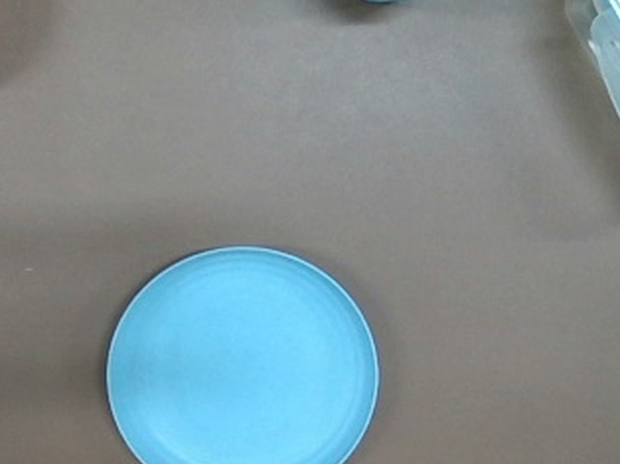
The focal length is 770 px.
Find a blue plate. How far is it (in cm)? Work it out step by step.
Position in the image: (243, 360)
Edges: (107, 376), (378, 376)
Span in pixels = 378 - 107 = 271 px
Physical span ~ 20.5 cm
Distance from the camera = focal length * physical span / span in pixels = 770 * 20.5 / 271 = 58.2 cm
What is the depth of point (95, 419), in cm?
60.0
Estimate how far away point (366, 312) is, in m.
0.579
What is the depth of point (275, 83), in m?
0.543
